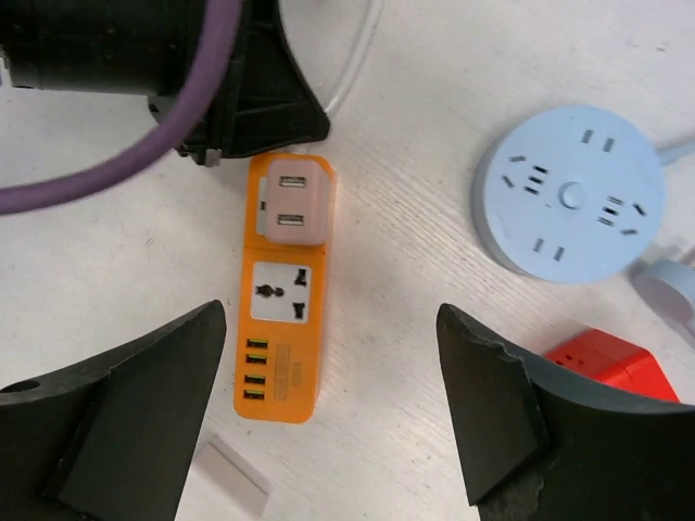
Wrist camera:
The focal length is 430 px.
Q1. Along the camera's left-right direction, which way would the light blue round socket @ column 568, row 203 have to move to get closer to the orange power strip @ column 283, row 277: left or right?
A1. Left.

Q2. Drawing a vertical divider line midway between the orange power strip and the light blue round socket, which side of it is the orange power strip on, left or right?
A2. Left.

